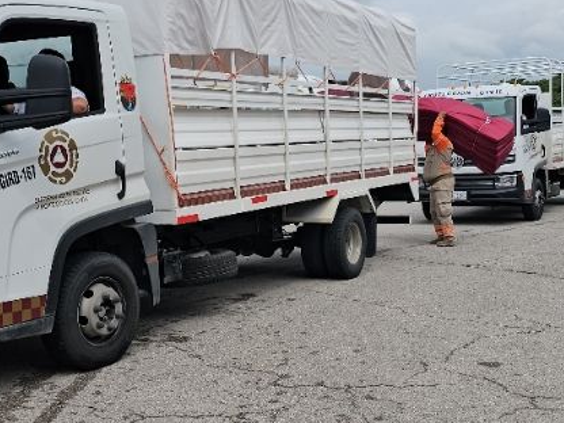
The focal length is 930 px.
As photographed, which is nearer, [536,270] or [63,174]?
[63,174]

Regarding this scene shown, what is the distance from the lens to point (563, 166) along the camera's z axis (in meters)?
17.1

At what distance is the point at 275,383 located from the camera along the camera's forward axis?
564 centimetres

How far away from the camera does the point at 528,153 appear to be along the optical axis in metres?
15.4

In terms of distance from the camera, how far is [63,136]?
18.5ft

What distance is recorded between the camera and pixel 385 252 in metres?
11.7

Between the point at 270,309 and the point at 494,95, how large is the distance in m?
8.87

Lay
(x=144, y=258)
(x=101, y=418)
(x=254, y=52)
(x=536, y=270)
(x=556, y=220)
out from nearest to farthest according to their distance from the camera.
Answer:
(x=101, y=418), (x=144, y=258), (x=254, y=52), (x=536, y=270), (x=556, y=220)

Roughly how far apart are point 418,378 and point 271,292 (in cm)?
335

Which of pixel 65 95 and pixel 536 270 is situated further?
pixel 536 270

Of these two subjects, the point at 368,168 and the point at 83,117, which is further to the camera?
the point at 368,168

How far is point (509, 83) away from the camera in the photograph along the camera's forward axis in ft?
52.4

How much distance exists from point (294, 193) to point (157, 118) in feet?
7.11

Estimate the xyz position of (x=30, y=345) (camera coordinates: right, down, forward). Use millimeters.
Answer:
(-1846, 980, 6743)

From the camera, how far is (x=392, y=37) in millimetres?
10548

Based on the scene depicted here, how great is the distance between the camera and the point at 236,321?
7.49 metres

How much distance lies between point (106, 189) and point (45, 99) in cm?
82

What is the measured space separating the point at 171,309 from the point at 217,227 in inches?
38.1

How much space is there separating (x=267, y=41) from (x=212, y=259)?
199 centimetres

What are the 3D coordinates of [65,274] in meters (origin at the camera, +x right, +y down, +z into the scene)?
(-1.35, 0.39, 5.74)

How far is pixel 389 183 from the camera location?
10.5 m

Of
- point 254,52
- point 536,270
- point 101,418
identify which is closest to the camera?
point 101,418

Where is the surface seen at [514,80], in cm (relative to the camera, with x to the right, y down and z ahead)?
(417, -235, 1678)
